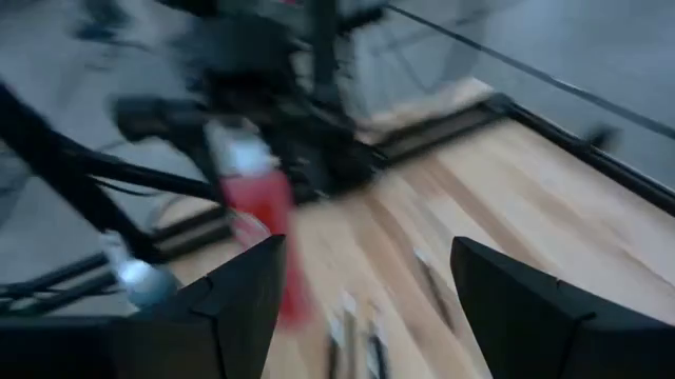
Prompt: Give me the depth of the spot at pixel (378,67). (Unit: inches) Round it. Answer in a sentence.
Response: Looking through the camera, the spot at pixel (378,67) is about 110 in away.

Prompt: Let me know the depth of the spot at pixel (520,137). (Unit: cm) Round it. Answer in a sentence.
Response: The spot at pixel (520,137) appears at a camera distance of 64 cm.

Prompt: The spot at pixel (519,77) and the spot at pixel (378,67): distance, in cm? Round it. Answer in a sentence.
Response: A string stretched from the spot at pixel (519,77) to the spot at pixel (378,67) would measure 105 cm.

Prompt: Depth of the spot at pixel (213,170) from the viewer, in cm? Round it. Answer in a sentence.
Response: The camera sees the spot at pixel (213,170) at a depth of 26 cm.

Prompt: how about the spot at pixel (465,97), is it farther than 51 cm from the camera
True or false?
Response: true

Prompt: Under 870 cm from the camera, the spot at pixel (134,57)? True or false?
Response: true

